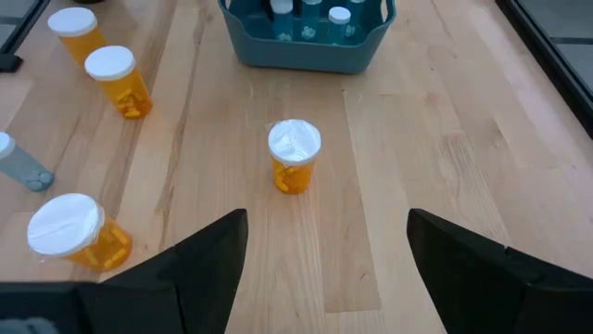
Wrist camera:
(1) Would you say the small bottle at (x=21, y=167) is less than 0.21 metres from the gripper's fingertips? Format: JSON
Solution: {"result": false}
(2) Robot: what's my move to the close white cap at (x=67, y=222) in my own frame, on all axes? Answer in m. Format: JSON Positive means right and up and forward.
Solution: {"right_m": -0.170, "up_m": -0.051, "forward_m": 0.082}
